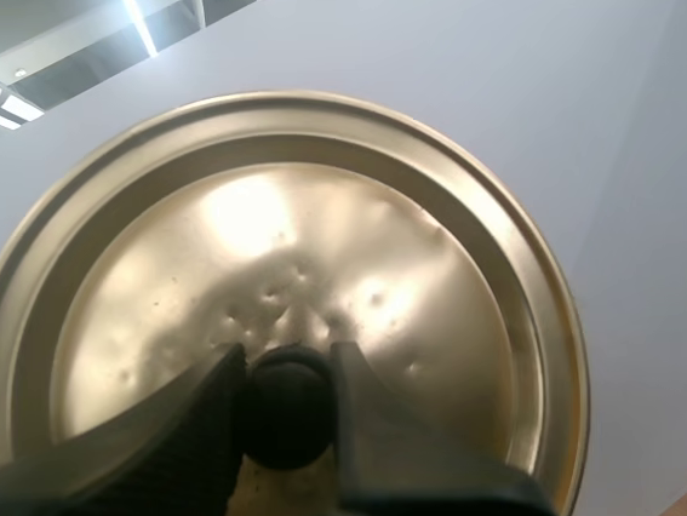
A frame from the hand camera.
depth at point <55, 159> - 0.41 m
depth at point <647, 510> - 0.62 m
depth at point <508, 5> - 0.50 m
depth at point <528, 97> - 0.52 m
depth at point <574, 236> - 0.55 m
